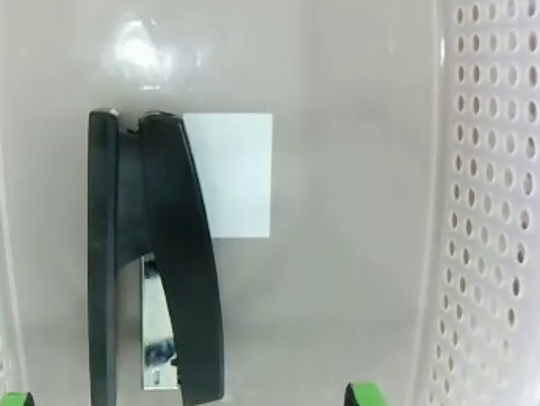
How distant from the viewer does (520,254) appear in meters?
0.194

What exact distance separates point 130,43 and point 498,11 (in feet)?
0.457

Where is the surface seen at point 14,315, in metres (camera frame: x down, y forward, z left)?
(0.048, 0.223, 0.108)

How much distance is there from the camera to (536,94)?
0.582 ft

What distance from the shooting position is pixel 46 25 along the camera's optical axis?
0.204 m

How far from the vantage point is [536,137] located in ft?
0.591

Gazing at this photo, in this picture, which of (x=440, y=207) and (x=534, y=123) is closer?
(x=534, y=123)

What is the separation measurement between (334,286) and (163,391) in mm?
88

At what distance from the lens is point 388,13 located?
22.3cm

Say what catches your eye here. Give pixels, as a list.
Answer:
- stapler (152, 264)

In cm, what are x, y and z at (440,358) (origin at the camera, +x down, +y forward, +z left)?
(6.7, 24.1, -7.8)

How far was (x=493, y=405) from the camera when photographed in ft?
0.665

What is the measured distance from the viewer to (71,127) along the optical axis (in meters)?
0.213

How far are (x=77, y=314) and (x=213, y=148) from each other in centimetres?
9.1

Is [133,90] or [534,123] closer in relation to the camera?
[534,123]

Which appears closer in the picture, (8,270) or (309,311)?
(8,270)

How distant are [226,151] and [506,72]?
11.2 cm

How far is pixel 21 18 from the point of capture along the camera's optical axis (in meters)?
0.201
